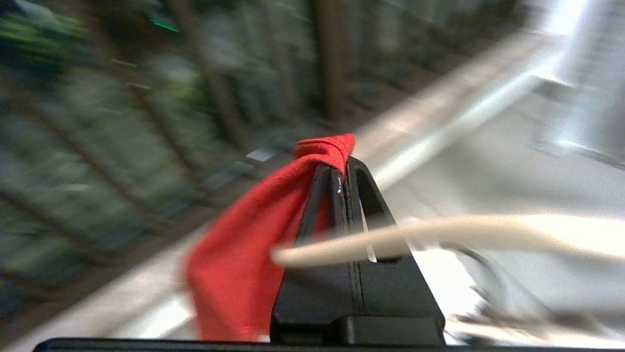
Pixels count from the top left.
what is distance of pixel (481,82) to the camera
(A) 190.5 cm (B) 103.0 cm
(B) 103.0 cm

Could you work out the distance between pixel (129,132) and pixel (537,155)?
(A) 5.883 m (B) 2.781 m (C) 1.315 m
(C) 1.315 m

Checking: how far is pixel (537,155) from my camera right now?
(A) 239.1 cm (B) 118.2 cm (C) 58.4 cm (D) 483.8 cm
(B) 118.2 cm

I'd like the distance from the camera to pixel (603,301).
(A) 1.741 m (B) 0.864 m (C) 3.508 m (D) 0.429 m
(B) 0.864 m

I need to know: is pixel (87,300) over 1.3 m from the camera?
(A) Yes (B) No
(B) No

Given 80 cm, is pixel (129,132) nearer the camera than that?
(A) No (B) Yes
(B) Yes

